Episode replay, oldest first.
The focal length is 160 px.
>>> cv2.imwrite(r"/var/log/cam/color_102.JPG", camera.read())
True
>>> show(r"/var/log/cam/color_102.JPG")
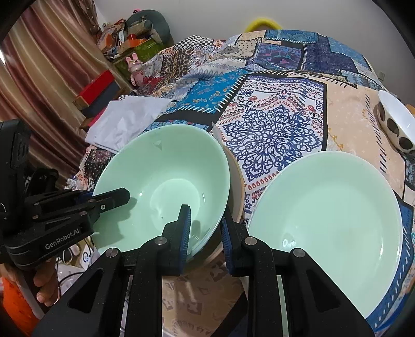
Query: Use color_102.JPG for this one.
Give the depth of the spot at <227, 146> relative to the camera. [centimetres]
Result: 21.7
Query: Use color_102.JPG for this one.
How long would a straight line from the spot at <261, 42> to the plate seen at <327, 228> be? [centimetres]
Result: 72.6
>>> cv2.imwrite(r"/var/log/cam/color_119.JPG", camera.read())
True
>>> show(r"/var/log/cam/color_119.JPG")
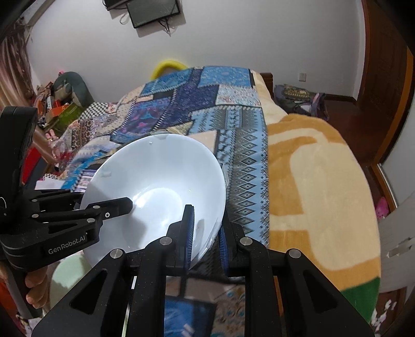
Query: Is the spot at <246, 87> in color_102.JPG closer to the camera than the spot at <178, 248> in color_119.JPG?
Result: No
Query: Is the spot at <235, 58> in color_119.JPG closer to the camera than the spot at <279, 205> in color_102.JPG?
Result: No
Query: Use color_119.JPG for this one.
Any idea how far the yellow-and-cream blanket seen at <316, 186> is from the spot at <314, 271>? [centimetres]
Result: 15.9
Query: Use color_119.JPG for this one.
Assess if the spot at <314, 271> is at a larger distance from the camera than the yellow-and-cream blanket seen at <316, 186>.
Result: No
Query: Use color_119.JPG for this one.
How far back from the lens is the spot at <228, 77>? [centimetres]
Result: 51.7
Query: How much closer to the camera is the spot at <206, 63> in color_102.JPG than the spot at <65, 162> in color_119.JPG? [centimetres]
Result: 25.2
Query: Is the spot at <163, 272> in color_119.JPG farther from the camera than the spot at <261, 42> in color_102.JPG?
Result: No
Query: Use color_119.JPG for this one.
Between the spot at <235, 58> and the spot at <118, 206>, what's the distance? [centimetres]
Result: 145.3
